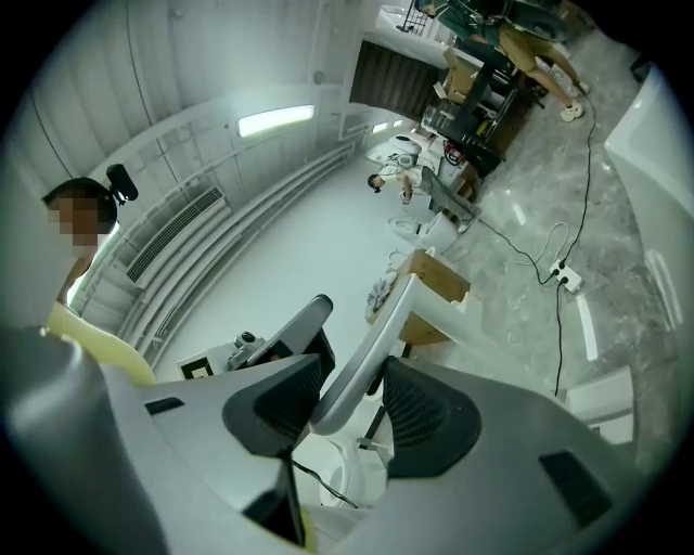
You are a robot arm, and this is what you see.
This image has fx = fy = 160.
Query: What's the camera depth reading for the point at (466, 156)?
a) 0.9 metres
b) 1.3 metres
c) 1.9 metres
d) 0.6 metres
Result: c
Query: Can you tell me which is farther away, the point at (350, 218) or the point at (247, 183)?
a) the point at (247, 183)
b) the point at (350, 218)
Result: b
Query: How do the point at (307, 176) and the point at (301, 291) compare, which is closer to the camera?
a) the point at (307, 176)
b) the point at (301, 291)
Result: b
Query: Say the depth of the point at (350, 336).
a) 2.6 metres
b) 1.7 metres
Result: b
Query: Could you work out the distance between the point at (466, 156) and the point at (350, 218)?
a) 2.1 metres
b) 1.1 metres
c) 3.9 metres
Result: a
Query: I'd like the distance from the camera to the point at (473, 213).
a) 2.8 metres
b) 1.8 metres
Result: b
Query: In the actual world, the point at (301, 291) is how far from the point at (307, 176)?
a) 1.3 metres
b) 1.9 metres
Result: b
